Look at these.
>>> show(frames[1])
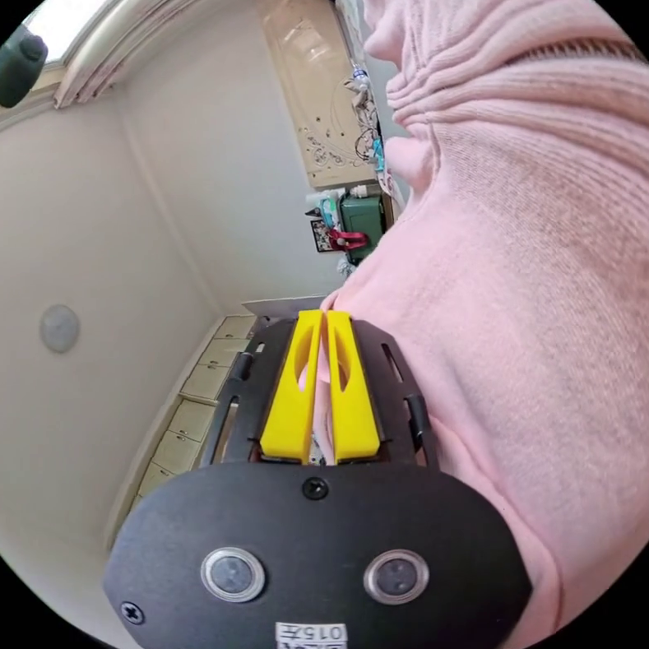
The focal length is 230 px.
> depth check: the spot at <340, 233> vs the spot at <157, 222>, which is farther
spot at <157, 222>
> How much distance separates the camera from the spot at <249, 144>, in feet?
7
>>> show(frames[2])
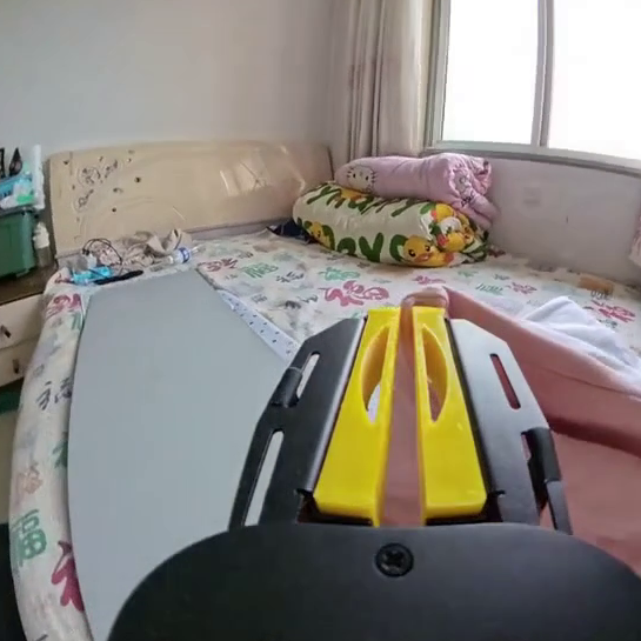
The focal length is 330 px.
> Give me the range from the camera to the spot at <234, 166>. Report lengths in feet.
10
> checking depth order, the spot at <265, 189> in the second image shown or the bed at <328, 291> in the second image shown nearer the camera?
bed at <328, 291> in the second image shown
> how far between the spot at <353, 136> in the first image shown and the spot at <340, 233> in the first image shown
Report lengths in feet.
4
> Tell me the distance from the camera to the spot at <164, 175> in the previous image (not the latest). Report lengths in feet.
8
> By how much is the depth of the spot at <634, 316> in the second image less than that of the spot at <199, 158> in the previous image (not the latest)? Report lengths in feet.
4
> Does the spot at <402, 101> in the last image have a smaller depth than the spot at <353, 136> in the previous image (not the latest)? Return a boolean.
false
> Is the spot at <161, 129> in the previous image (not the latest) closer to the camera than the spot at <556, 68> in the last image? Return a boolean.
false
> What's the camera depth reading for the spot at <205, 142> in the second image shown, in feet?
9
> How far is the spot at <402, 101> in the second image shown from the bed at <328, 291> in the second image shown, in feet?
7
